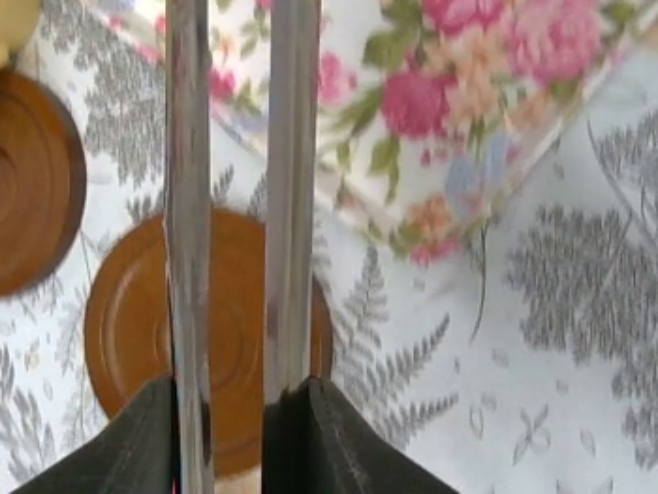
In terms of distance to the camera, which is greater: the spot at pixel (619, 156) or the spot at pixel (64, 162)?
the spot at pixel (64, 162)

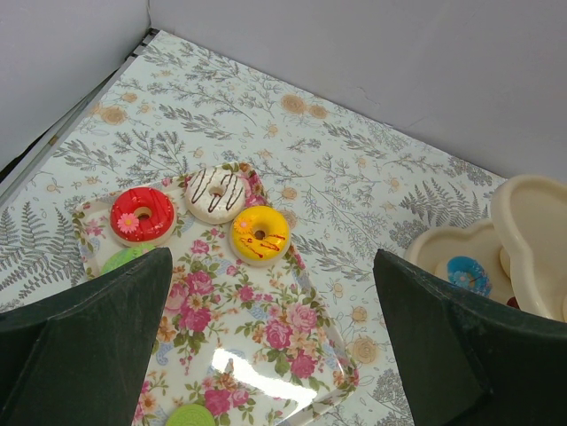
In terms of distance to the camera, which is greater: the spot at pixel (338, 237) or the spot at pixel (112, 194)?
the spot at pixel (338, 237)

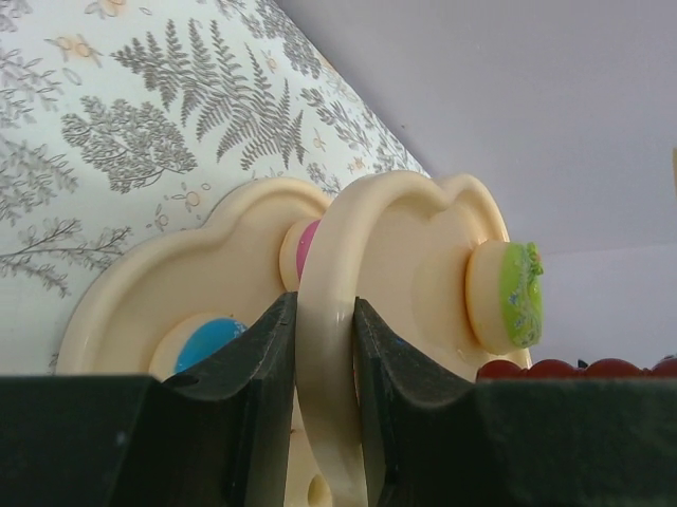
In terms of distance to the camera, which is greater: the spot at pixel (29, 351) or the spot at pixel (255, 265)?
the spot at pixel (255, 265)

